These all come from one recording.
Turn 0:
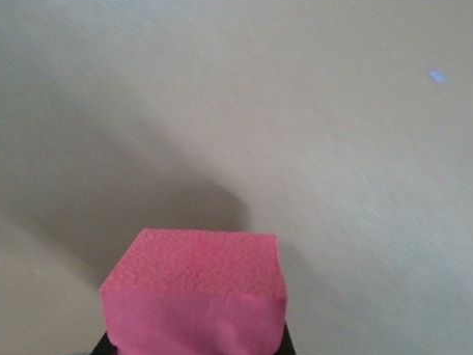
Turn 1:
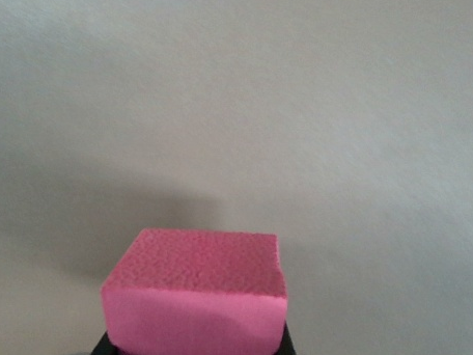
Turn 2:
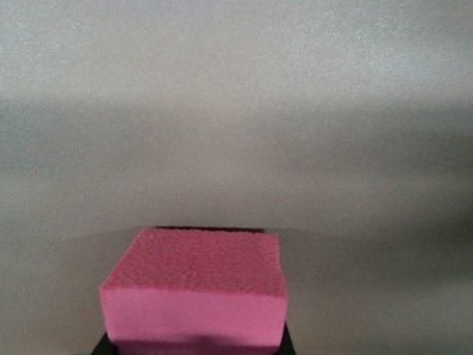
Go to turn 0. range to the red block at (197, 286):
0.122 metres
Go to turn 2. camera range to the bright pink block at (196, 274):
0.130 metres
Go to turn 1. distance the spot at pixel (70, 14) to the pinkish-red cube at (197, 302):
0.177 metres
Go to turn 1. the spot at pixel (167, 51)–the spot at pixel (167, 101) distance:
0.027 metres
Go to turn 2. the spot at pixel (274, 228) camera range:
0.187 metres
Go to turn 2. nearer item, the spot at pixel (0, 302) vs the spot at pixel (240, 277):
the spot at pixel (240, 277)
